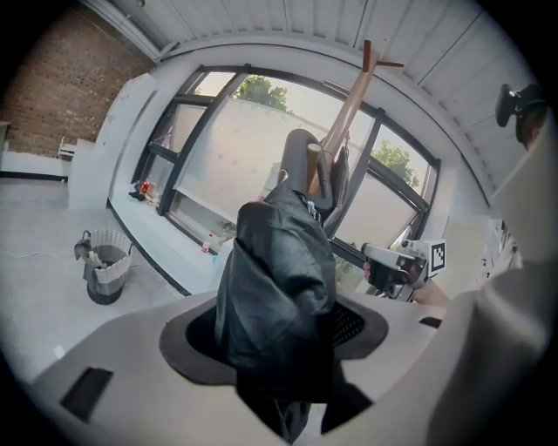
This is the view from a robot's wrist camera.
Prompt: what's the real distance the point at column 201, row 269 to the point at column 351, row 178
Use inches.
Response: 60 in.

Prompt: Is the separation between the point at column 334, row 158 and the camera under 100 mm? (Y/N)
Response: N.

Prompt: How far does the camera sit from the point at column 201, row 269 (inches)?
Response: 41 in.

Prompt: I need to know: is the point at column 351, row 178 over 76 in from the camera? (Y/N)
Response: N.

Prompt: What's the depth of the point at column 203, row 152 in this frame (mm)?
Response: 1267 mm.

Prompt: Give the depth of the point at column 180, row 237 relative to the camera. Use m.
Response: 1.21 m.

